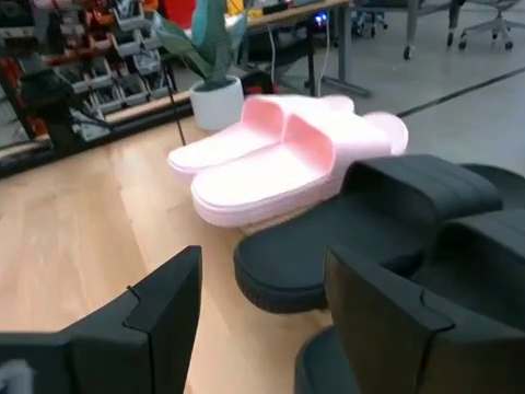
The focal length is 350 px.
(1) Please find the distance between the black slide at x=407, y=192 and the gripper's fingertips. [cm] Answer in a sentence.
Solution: Right now, the black slide at x=407, y=192 is 17.7 cm from the gripper tips.
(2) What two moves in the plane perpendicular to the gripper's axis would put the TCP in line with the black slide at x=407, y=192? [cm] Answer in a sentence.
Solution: In gripper coordinates, pointing the fingers straight at the black slide at x=407, y=192 calls for a shift of 11.3 cm right and 2.5 cm down.
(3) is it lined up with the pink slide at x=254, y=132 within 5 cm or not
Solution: yes
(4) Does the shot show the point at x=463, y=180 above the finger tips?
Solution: Yes.
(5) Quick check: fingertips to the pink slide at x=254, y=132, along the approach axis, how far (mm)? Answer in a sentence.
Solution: The axial distance from the jaws to the pink slide at x=254, y=132 is 342 mm.
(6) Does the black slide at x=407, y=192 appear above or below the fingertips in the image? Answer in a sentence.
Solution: The black slide at x=407, y=192 appears above the fingertips in the image.
